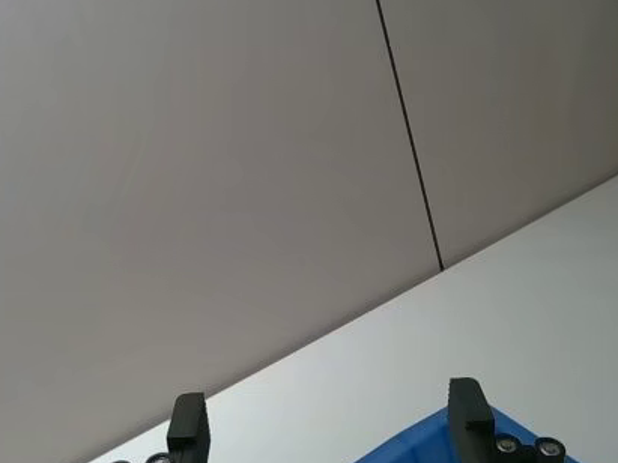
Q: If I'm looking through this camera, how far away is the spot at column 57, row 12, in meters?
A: 0.426
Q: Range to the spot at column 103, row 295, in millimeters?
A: 478
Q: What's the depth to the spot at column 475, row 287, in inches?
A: 23.8
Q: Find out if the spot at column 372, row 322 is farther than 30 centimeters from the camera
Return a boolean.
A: True
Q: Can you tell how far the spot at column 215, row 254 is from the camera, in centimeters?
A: 52.1
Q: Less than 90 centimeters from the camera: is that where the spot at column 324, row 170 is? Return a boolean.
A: True
